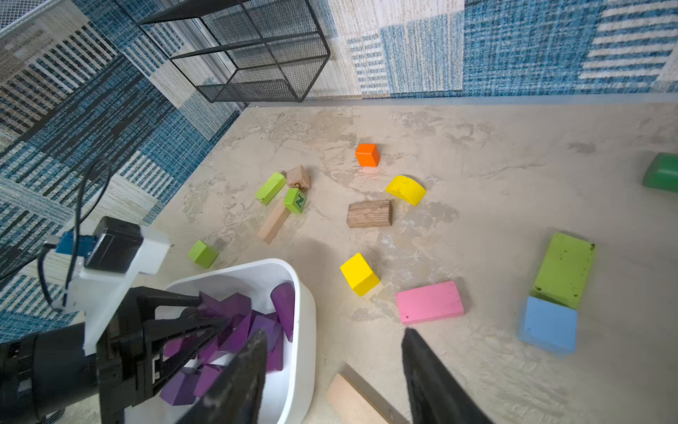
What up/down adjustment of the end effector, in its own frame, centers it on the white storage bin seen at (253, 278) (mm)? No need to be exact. down: 133 mm
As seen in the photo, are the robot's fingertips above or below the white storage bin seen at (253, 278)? below
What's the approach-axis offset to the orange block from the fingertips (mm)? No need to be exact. 304 mm
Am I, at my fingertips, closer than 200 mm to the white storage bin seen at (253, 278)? no
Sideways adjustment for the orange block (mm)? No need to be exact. right: 49 mm
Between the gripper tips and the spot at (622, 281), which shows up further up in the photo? the spot at (622, 281)
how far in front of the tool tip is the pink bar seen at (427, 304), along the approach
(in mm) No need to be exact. 115 mm
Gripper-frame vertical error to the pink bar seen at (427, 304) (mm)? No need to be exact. down: 99 mm
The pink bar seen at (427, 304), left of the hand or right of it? right
